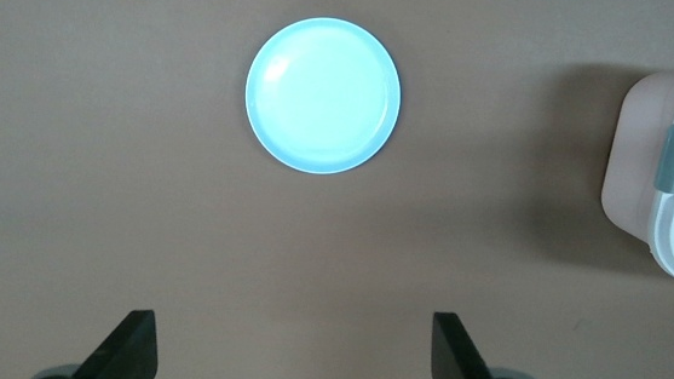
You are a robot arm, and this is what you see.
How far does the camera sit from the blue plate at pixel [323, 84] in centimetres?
about 57.3 cm

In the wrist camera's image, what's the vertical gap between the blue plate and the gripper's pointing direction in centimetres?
up: 12.0 cm

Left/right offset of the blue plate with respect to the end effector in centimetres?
right: 1.0 cm

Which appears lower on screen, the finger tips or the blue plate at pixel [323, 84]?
the finger tips

